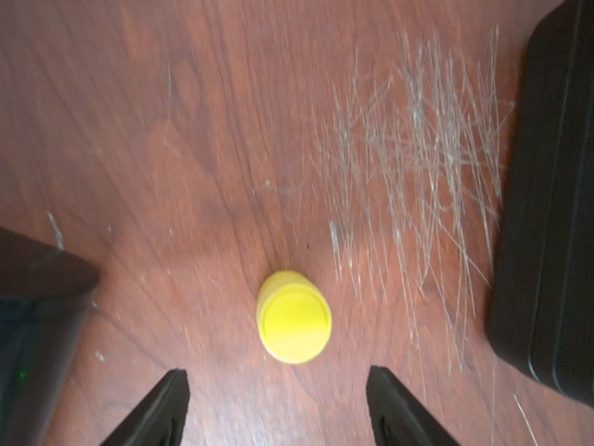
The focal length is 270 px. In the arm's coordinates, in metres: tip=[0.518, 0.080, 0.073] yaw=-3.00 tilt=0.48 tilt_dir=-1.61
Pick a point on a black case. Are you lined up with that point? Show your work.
Black case: pixel (581, 316)
Where the gripper would land: (278, 359)
Offset right in the picture ~ 0.126 m
Offset up in the picture ~ 0.020 m
Picture right, in the arm's axes = (cos(yaw), sin(yaw)) = (cos(-3.00), sin(-3.00)) = (-0.990, -0.141)
Picture up, in the arm's axes = (-sin(yaw), cos(yaw)) = (0.141, -0.990)
Move = offset right * picture right + offset up * picture up = 0.126 * (-0.990, -0.141) + 0.020 * (0.141, -0.990) = (-0.122, -0.038) m
Goal = tip + move = (0.518, 0.080) + (-0.122, -0.038) = (0.396, 0.042) m
Length of the move = sqrt((-0.122)**2 + (-0.038)**2) = 0.128 m
Lined up (within 0.02 m)? 0.128 >= 0.02, so no
